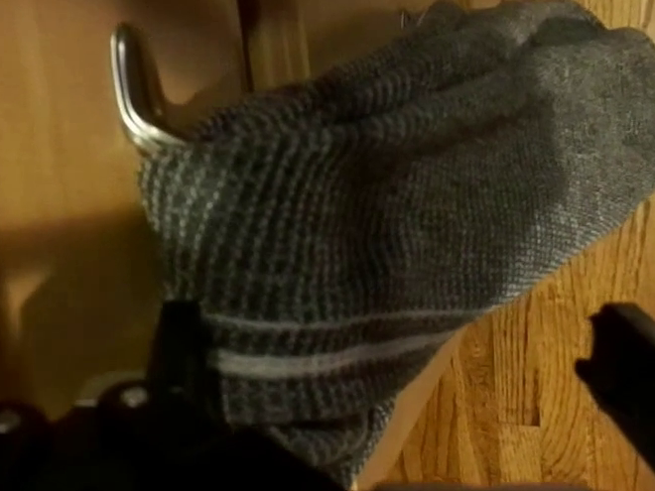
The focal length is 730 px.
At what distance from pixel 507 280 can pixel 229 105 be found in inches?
4.22

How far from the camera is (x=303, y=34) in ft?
0.916

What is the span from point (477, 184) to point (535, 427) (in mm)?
924

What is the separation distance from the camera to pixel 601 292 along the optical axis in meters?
0.992

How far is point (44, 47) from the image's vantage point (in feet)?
0.485

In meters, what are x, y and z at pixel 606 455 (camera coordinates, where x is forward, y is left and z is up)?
(1.049, -0.388, -0.295)

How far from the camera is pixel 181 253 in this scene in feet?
0.536

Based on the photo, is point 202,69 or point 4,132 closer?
point 4,132

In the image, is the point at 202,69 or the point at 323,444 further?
the point at 202,69

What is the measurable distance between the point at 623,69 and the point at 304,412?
332 mm

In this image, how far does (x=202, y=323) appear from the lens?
0.525 feet

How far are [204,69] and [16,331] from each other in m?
0.099

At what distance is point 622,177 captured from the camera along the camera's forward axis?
0.364m

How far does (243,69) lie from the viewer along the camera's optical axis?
0.770ft

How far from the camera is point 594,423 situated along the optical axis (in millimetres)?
1043

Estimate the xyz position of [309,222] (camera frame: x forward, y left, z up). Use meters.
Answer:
(0.168, 0.004, 0.005)

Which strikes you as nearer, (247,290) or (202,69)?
(247,290)
